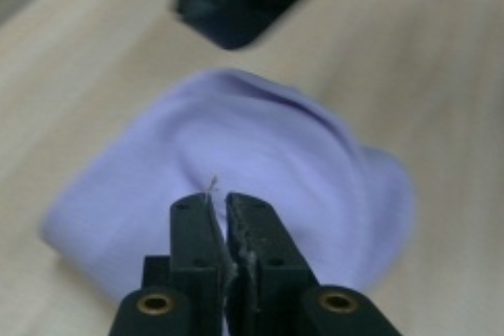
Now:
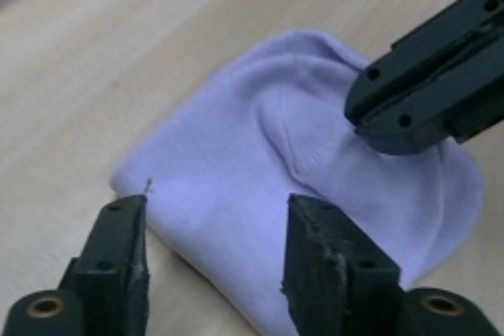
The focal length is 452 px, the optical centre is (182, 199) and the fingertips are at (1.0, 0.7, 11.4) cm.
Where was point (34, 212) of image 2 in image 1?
out of view
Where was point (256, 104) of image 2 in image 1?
[175, 144]
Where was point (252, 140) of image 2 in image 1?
[173, 179]
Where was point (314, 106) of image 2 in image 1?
[231, 140]
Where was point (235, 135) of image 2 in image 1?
[158, 176]
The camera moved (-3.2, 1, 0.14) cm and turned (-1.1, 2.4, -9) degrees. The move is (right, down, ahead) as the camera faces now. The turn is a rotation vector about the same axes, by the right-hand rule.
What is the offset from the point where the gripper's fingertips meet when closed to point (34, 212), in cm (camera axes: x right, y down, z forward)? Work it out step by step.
Match in image 1: out of view, so can't triangulate
Depth ~ 13.6 cm
Right of the camera = (x - centre x) * depth / focal length = (34 - 182) * 13.6 / 452 = -4.5 cm
Down from the camera = (y - centre y) * depth / focal length = (212 - 199) * 13.6 / 452 = 0.4 cm
From the fingertips = (right, down, depth) - fingertips = (-4.5, 0.4, 13.6) - (1.0, 0.7, 11.4) = (-5.5, -0.3, 2.2) cm
Between the fingers? no
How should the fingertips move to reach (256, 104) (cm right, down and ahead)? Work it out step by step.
Match in image 1: (175, 144)
Lens distortion: small
With the camera's turn undone = (175, 144) rotated by (1.1, -2.4, 9) degrees = (165, 133)
Parallax in x = 165 - 256 = -91 px
Pixels from centre = 165 - 182 = -17 px
Depth = (focal length * move right - pixels from centre * move ahead) / parallax = (452 * (-3.2) - (-17) * 0.14) / (-91) = (-1446.4 - (-2.38)) / (-91) = -1444.02 / (-91) = 15.9 cm
Right of the camera = (x - centre x) * depth / focal length = (256 - 182) * 15.9 / 452 = 2.6 cm
Down from the camera = (y - centre y) * depth / focal length = (104 - 199) * 15.9 / 452 = -3.3 cm
From the fingertips = (right, down, depth) - fingertips = (2.6, -3.3, 15.9) - (1.0, 0.7, 11.4) = (1.6, -4.0, 4.5) cm
Between the fingers? no
